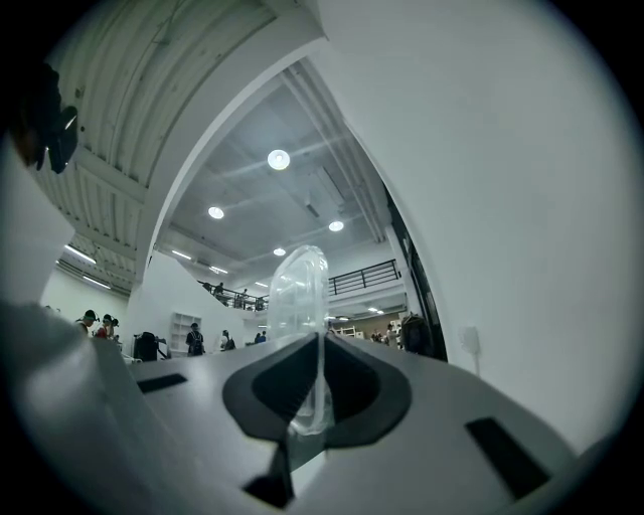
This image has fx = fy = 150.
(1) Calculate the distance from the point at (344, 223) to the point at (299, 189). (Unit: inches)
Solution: Looks like 81.4 inches.
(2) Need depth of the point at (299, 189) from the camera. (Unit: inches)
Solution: 164.6 inches, roughly.
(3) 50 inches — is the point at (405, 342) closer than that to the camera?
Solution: No.
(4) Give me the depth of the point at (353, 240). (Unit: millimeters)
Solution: It's about 6208 millimeters away.
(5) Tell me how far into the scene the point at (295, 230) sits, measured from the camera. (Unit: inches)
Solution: It's roughly 216.5 inches from the lens.
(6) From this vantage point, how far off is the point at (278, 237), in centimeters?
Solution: 571.5 centimeters, roughly.
